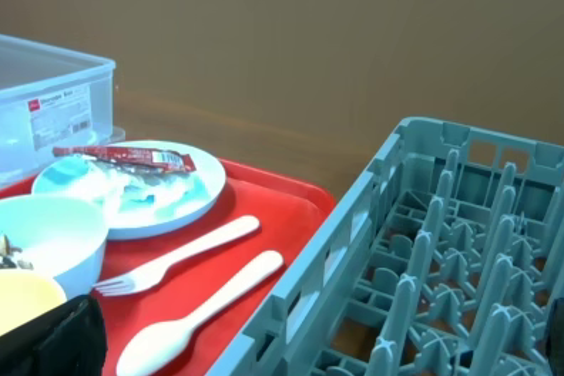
If someone blew on the pale blue-white bowl at 53,224 from the side facing the middle of the photo, which way would it drift in the image, right or left?
left
In standard image coordinates, is the x value of the pale blue-white bowl at 53,224 greater than half the image width?
no
